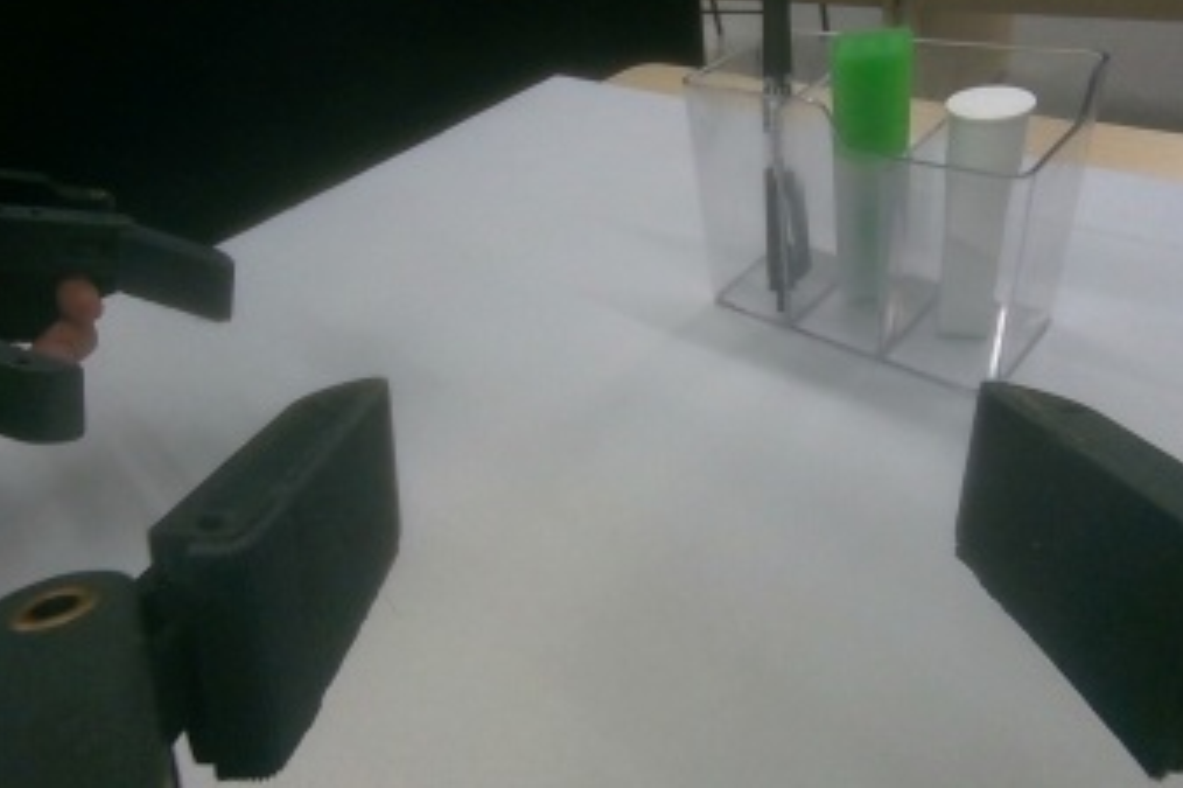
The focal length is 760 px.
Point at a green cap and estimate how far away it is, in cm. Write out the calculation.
Position in the image: (869, 54)
Edges: (871, 33), (871, 152)
Size in pixels = 152 - 33 = 119 px
Actual size ≈ 3.7 cm
Distance from the camera = focal length · actual size / size in pixels = 760 · 3.7 / 119 = 23.6 cm
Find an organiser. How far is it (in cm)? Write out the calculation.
Position in the image: (936, 229)
Edges: (700, 196), (1074, 222)
Size in pixels = √((1074 - 700)² + (222 - 196)²) = 375 px
Actual size ≈ 13.3 cm
Distance from the camera = focal length · actual size / size in pixels = 760 · 13.3 / 375 = 27.0 cm
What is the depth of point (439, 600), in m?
0.247
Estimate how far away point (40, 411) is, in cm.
19.3
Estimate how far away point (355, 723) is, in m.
0.219
